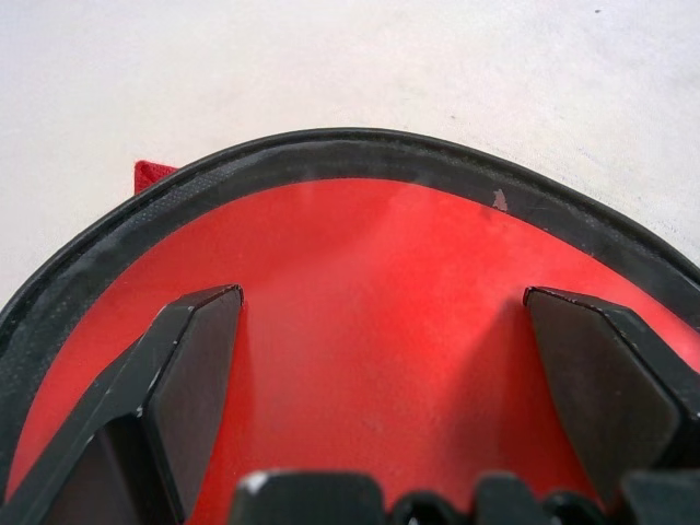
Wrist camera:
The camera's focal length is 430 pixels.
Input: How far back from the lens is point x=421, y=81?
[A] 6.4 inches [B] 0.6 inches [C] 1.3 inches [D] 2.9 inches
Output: A
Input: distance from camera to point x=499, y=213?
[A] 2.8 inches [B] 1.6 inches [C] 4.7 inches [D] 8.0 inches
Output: C
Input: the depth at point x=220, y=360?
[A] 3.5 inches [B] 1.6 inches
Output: A
